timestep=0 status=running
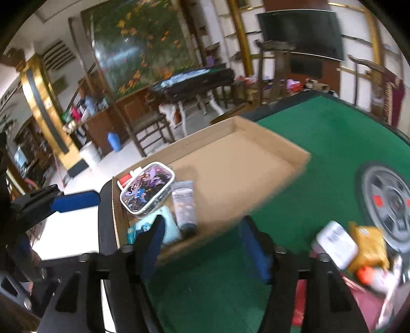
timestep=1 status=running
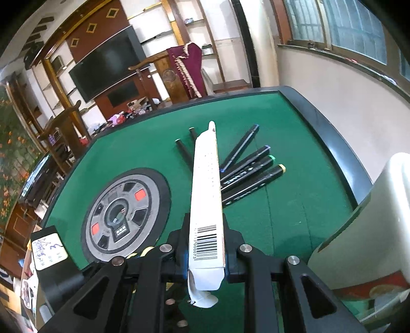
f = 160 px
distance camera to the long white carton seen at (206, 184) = 10.0 centimetres.
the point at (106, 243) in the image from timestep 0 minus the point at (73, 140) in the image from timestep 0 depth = -191.0 centimetres.
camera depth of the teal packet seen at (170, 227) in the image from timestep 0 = 18.8 centimetres.
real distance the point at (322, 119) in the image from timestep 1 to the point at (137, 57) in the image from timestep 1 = 210.8 centimetres.
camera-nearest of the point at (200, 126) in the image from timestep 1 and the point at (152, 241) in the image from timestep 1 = The point at (152, 241) in the image from timestep 1.
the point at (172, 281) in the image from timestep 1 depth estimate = 6.5 centimetres.
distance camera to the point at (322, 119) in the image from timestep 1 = 27.2 centimetres.
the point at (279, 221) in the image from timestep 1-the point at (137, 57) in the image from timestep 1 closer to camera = The point at (279, 221) in the image from timestep 1.
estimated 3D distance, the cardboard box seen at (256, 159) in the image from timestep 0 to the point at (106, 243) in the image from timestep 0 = 30.5 centimetres.
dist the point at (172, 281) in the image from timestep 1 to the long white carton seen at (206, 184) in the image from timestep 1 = 6.1 centimetres.
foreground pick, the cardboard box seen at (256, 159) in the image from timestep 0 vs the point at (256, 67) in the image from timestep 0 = The cardboard box seen at (256, 159) in the image from timestep 0.
